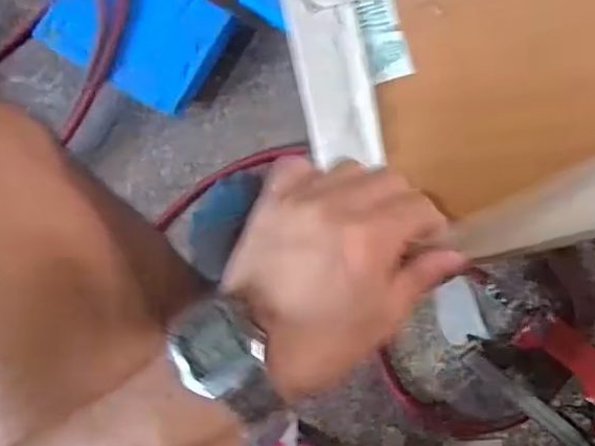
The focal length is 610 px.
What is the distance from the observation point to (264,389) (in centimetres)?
24.5

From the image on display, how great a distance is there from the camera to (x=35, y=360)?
1.122 feet

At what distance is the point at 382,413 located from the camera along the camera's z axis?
69.9 cm

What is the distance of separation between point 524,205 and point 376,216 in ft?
0.345

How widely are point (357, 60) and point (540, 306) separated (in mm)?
446

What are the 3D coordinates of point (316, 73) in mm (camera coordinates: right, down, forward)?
(11, -83, 347)

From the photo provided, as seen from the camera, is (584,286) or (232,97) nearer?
(584,286)

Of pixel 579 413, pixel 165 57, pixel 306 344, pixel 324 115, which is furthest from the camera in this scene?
pixel 165 57

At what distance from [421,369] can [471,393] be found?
6.1 cm

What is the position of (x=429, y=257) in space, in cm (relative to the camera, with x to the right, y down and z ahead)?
(6.3, 1.7, 28.7)

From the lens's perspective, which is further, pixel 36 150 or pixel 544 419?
pixel 544 419

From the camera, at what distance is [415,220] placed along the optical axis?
0.270m

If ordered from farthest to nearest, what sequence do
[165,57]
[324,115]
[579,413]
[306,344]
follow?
[165,57], [579,413], [324,115], [306,344]

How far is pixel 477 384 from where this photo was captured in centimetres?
67.4

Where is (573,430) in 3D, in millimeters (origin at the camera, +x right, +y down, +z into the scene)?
(301, 227, 639)

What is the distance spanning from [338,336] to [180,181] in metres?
0.582

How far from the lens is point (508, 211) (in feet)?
1.035

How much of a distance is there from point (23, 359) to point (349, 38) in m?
0.250

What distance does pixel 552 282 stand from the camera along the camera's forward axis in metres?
0.690

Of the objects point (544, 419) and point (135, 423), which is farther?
point (544, 419)

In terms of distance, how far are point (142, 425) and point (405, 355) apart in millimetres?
495

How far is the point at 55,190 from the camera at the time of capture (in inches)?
14.81

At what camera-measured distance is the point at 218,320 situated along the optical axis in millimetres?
246
